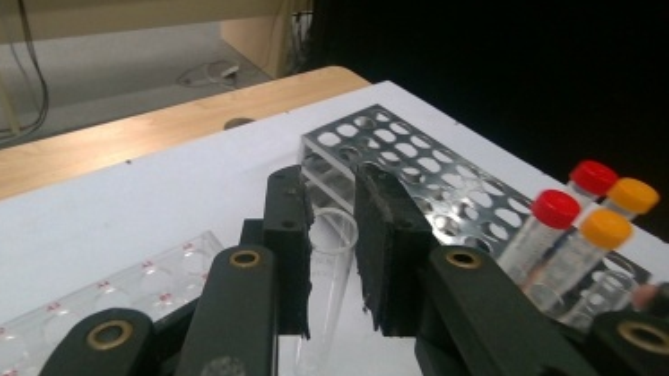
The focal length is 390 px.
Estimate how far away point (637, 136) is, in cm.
80.8
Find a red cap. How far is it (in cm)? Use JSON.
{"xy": [553, 206], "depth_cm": 20.0}
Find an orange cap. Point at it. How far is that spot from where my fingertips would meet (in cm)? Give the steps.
Where the fingertips would meet: at (323, 200), depth ≈ 11.2 cm
Orange cap: at (607, 228), depth ≈ 20.4 cm
Ahead = object depth − fingertip depth = 20.4 − 11.2 = 9.2 cm
Right of the fingertips ≈ 15.9 cm
Down from the fingertips ≈ 1.7 cm
Distance = √(ahead² + right² + down²) = √(9.2² + 15.9² + 1.7²) = 18.4 cm
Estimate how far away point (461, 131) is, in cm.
50.7
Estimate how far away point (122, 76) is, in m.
1.823
